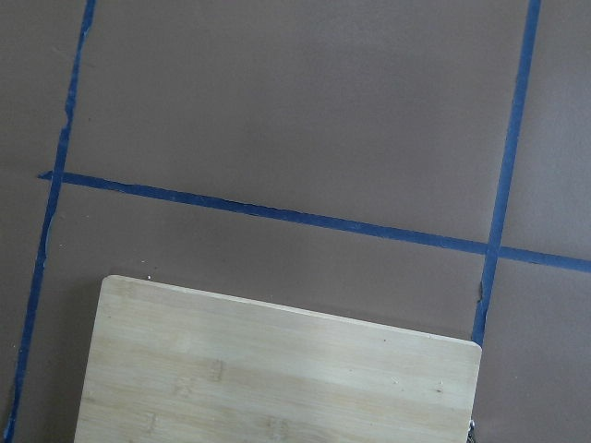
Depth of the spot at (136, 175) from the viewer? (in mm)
398 mm, roughly.

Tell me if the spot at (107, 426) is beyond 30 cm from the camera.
yes

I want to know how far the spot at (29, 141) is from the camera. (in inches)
It's about 15.9 in away.

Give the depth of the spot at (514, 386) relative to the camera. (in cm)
Around 37.2 cm.

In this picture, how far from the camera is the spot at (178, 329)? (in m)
Approximately 0.376 m.

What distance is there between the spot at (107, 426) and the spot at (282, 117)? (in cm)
I'd say 31.7 cm.

